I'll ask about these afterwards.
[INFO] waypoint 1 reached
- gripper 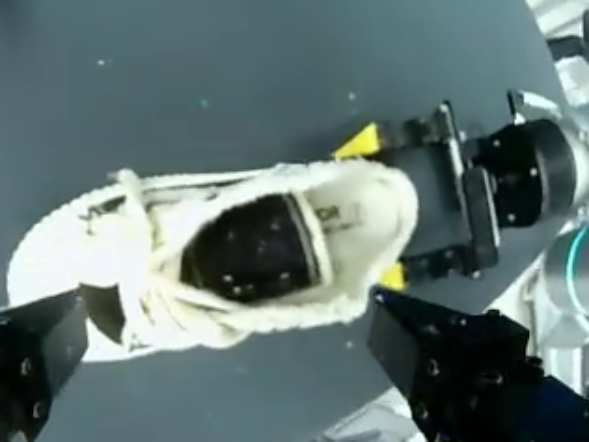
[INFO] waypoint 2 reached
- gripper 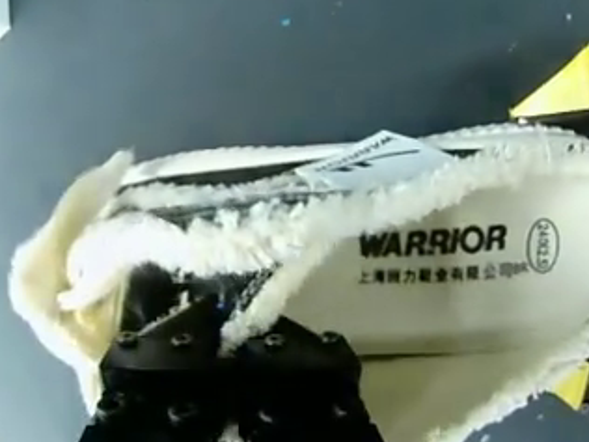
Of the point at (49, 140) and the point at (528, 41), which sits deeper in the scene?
The point at (49, 140).
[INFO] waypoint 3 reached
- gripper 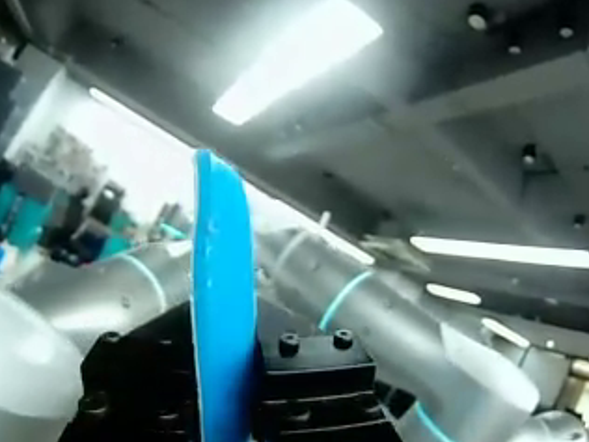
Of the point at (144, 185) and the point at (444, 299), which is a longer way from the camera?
The point at (444, 299).
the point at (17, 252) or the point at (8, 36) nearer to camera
The point at (17, 252).
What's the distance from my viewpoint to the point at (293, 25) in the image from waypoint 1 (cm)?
30.4 centimeters.
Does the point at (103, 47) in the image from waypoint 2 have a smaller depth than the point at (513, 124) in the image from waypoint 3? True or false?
True.
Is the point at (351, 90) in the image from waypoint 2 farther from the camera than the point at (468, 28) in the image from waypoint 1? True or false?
False.
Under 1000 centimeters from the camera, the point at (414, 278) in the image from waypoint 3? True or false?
True.
